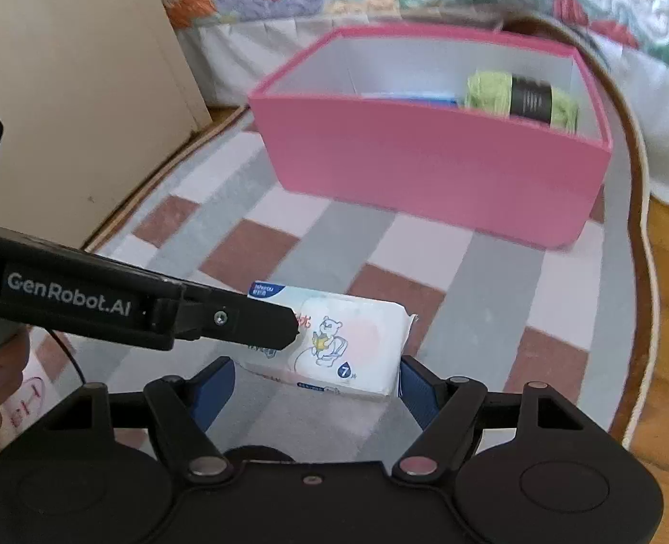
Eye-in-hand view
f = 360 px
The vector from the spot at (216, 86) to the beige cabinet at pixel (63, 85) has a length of 25 centimetres.
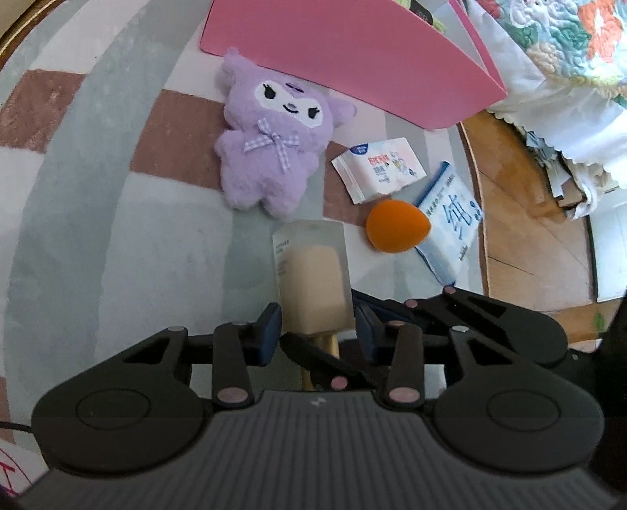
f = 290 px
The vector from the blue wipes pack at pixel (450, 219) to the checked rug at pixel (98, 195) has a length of 28 centimetres.
